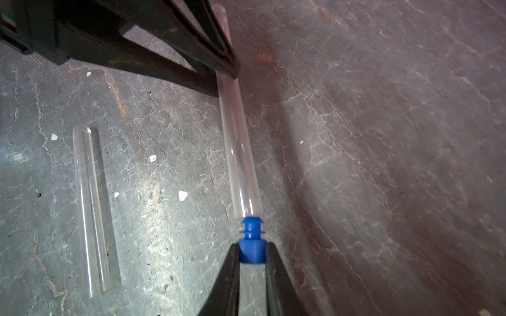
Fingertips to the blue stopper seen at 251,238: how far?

1.3 cm.

